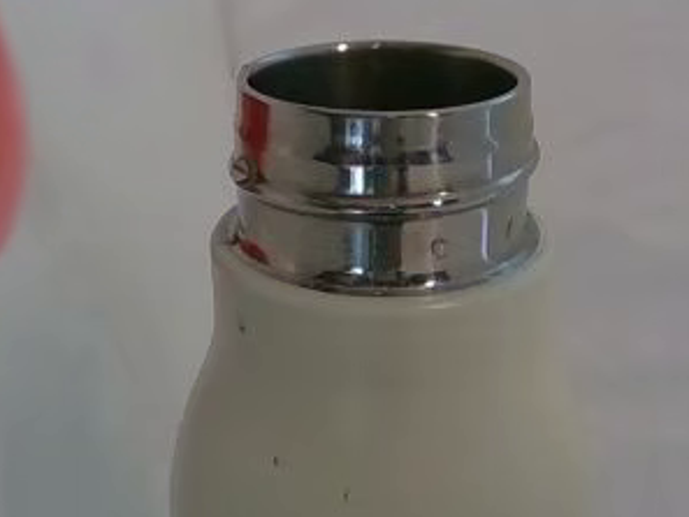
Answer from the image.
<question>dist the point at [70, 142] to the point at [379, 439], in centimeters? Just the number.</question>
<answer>26.3</answer>
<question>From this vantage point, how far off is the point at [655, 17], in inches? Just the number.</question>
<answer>17.9</answer>
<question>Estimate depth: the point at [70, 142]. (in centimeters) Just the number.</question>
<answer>34.8</answer>
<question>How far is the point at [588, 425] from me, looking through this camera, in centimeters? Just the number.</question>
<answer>45.6</answer>
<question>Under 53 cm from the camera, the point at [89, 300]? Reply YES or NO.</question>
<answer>YES.</answer>
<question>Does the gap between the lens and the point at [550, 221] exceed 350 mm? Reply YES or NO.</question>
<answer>YES.</answer>
